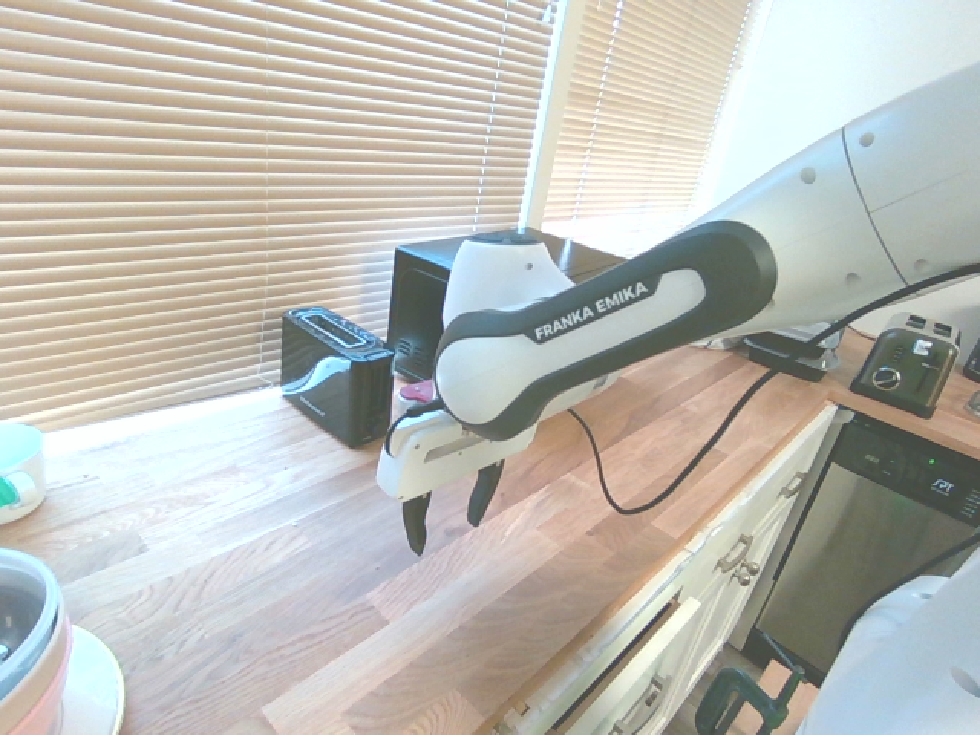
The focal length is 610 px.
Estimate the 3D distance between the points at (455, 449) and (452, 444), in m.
0.007
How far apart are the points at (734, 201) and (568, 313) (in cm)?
11.9
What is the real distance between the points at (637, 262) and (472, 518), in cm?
44.2
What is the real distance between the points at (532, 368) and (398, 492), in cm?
22.7
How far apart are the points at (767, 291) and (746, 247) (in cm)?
2.9
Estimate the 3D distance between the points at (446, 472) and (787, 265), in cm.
38.1
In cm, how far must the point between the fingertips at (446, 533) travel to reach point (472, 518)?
4.0
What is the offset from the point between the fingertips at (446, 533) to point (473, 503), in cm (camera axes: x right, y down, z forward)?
3.1, -3.1, 1.9
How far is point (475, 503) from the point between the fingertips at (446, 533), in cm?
4.8
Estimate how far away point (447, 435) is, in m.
0.590
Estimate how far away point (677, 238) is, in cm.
36.5
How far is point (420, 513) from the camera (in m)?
0.626
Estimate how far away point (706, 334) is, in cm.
36.6
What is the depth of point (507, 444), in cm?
67.5
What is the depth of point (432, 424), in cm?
57.9
